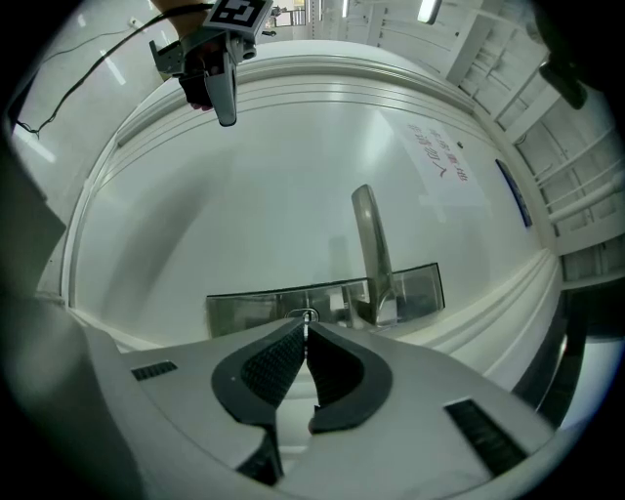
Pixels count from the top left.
Could you figure out which of point (332,167) and point (377,342) is farther away?
Options: point (377,342) | point (332,167)
Answer: point (332,167)
distance from camera to point (356,172)?
Options: 0.36 m | 0.23 m
Answer: 0.23 m
What depth does the camera see point (264,231) at?
Options: 0.28 m | 0.14 m | 0.10 m | 0.20 m
Answer: 0.20 m
What's the length of the vector from point (332,167) to point (377,342)?
Options: 0.13 m | 0.24 m
Answer: 0.24 m
